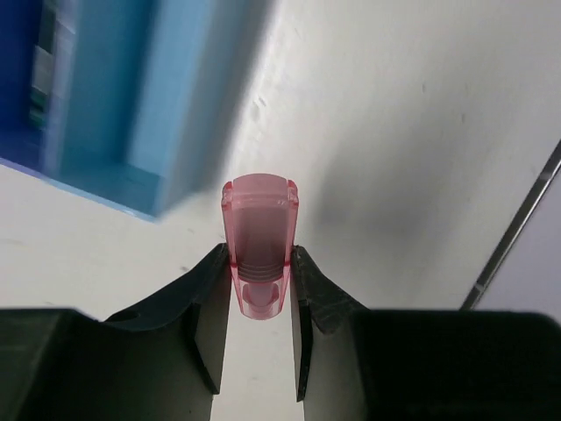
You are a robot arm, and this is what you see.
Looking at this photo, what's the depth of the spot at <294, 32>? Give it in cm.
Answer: 23.7
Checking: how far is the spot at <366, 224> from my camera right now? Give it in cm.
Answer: 26.9
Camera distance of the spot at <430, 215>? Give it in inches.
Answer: 10.3
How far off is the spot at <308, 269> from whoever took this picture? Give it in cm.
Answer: 11.1
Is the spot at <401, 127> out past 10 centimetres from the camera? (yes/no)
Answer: yes
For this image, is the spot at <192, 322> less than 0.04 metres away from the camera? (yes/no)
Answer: no
